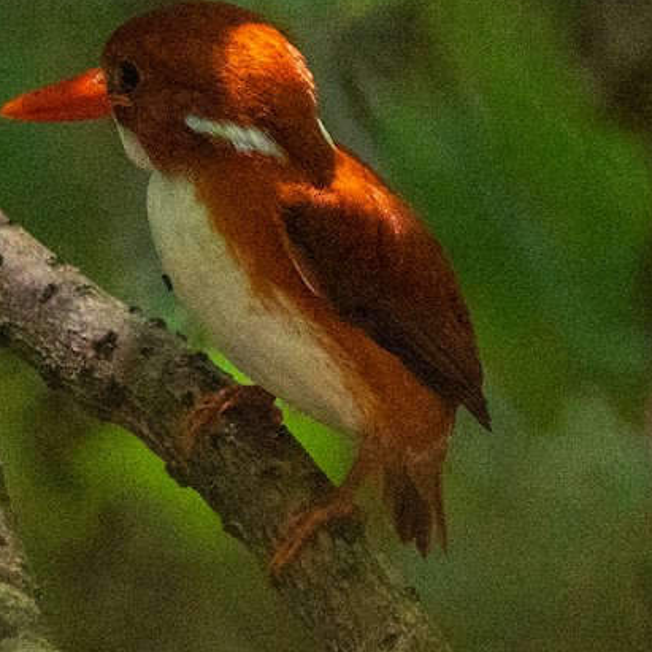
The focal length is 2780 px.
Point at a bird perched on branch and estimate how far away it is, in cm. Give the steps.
Position in the image: (286, 253)
Edges: (137, 19), (444, 540)
Size in pixels = √((444 - 137)² + (540 - 19)²) = 605 px
True size ≈ 10.6 cm
Distance = focal length × true size / size in pixels = 2780 × 10.6 / 605 = 48.7 cm
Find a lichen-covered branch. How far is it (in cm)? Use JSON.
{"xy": [5, 630], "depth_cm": 41.9}
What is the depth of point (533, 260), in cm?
52.2
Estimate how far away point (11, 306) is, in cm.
47.7
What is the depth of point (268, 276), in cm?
48.3
